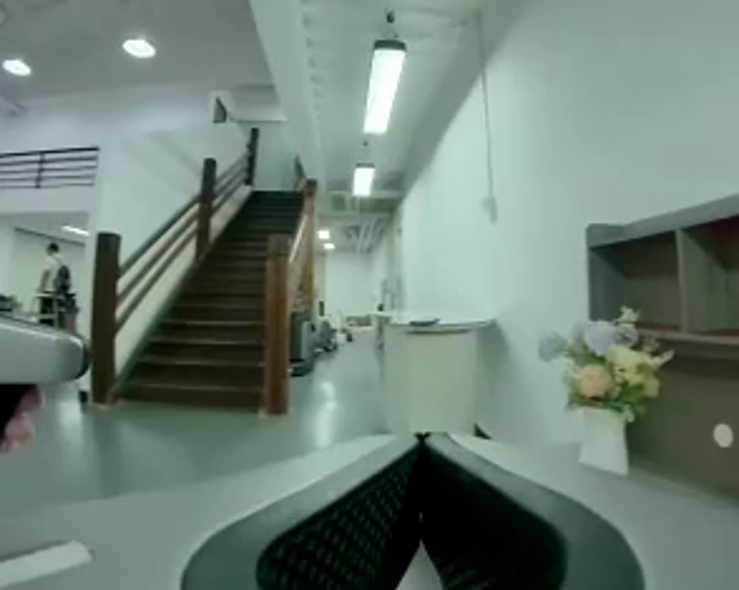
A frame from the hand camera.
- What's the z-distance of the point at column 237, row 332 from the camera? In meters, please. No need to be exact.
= 3.4
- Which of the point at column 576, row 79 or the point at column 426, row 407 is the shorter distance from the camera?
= point at column 576, row 79
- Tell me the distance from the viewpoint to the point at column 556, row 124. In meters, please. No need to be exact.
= 1.2
